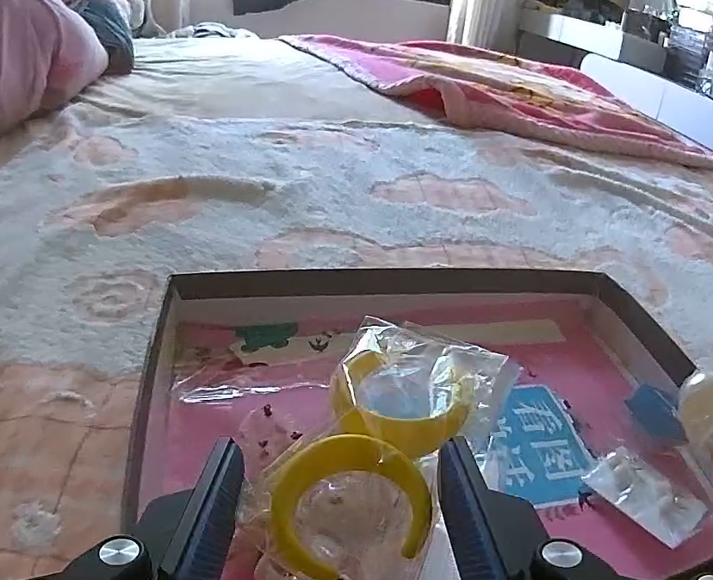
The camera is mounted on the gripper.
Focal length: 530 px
(1) Range to the point located at 546,449? Reply in plain English.
Solution: The point located at 546,449 appears at a camera distance of 257 millimetres.
(2) Is the spot at 150,46 further away from the camera than the spot at 494,50? Answer yes or no.
Solution: No
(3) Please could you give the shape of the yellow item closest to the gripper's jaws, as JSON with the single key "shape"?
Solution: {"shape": "open ring"}
(4) how far apart the spot at 492,259 and the spot at 275,18
Reply in plain English.
Solution: The distance of the spot at 492,259 from the spot at 275,18 is about 2482 millimetres.
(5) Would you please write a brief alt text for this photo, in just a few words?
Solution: Robot gripper over yellow rings in a box
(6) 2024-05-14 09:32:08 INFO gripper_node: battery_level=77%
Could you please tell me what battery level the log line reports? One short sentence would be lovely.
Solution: The log line reports a battery level of 77%.
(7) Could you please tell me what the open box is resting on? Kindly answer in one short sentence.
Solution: The open box is resting on a bed covered with a patterned blanket.
